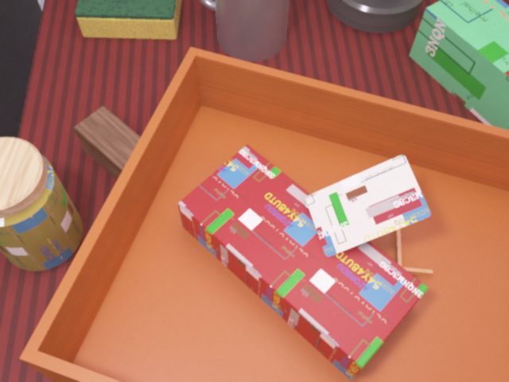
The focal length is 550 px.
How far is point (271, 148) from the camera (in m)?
0.538
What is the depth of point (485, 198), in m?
0.513
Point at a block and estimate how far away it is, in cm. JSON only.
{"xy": [106, 140], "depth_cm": 49.6}
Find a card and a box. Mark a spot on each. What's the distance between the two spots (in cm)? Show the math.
Card: at (367, 205), depth ~ 42.8 cm
Box: at (295, 261), depth ~ 42.9 cm
Gap across the image ~ 7.1 cm
Depth gap = 42.9 - 42.8 = 0.1 cm
Straight-line distance = sqrt(gap across the image**2 + depth gap**2) = sqrt(7.1**2 + 0.1**2) = 7.1 cm
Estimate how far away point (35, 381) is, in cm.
42.8
